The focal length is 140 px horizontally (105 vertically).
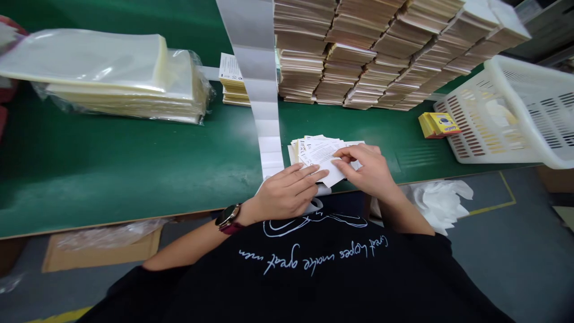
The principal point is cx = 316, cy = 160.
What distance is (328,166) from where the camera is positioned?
0.797 ft

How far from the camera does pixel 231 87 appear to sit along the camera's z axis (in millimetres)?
243

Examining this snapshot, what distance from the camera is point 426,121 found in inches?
16.55

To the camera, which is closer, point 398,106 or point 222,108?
point 222,108

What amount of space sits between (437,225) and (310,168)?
59.6cm

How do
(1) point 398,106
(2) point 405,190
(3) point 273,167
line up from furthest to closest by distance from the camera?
(2) point 405,190 → (1) point 398,106 → (3) point 273,167

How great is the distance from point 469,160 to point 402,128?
230 millimetres

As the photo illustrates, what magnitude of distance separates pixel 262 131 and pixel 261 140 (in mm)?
23

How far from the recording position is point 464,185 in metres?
0.439

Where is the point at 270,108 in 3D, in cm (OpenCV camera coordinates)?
(-7.7, -11.7, 23.8)

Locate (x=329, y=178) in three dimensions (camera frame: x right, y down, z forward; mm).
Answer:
(25, 40, 239)

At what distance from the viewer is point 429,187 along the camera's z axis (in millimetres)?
454

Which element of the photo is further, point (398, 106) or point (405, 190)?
point (405, 190)

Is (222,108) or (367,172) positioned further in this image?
(222,108)

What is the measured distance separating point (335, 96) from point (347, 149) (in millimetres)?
222

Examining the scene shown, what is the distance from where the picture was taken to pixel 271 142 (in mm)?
285

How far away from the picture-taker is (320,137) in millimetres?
302

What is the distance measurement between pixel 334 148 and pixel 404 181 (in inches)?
9.93

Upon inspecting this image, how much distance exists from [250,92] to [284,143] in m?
0.131

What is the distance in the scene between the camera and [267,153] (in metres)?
0.286

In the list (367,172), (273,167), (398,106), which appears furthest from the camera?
(398,106)

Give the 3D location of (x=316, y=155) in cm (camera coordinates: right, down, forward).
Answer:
(0.1, -1.4, 24.3)

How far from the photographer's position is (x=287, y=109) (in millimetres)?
327
